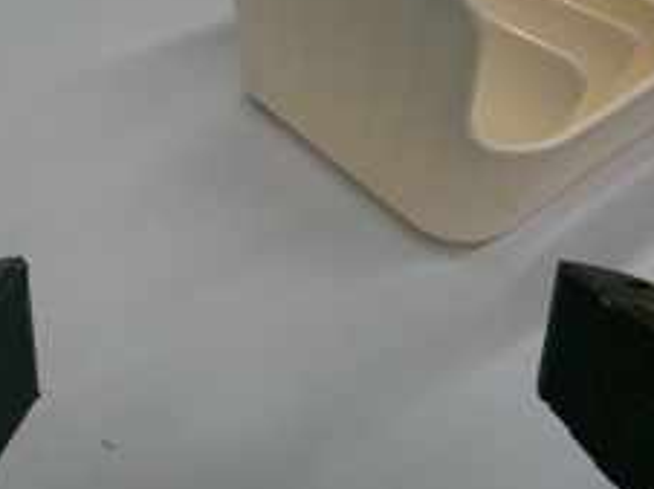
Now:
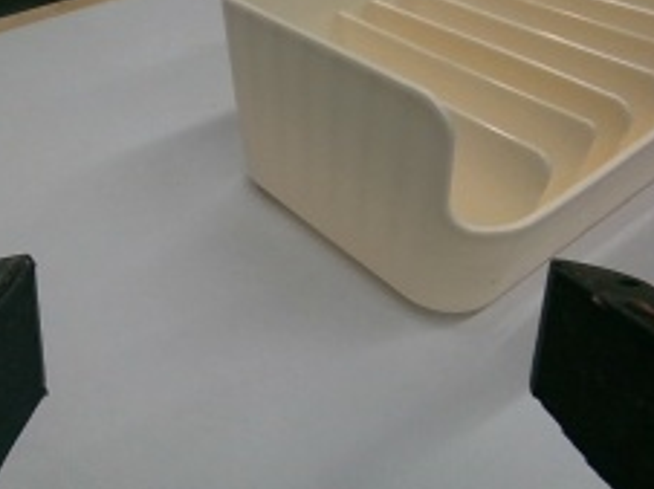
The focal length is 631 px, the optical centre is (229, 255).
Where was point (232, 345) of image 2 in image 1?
[223, 271]
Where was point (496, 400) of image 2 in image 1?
[504, 339]
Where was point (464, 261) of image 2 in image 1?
[482, 185]
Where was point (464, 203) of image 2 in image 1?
[487, 119]
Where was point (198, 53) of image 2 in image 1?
out of view
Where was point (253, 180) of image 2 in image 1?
[250, 95]
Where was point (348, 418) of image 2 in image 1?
[346, 351]
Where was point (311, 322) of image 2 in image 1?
[309, 248]
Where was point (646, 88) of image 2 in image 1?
out of view
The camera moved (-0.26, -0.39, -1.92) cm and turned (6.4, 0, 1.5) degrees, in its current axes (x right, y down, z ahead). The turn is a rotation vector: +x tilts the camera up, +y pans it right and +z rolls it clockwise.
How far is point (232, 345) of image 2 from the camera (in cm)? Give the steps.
Same point in image 1: (223, 271)
Lens distortion: small
With the camera's turn undone = (223, 271) rotated by (-6.4, 0, -1.5) degrees = (224, 342)
Parallax in x = 224 − 232 = -8 px, too small to triangulate
Depth by eye ≈ 22.6 cm
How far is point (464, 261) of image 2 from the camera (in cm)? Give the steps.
Same point in image 1: (482, 185)
Lens distortion: small
With the camera's turn undone = (482, 185) rotated by (-6.4, 0, -1.5) degrees = (479, 249)
Parallax in x = 479 − 464 = 15 px
Pixels from centre = 479 − 229 = 250 px
Depth = (focal length × move right − pixels from centre × move ahead) ÷ parallax = (631 × (-0.26) − 250 × (-1.92)) ÷ 15 = (-164.06 − (-480)) ÷ 15 = 315.94 ÷ 15 = 21.1 cm
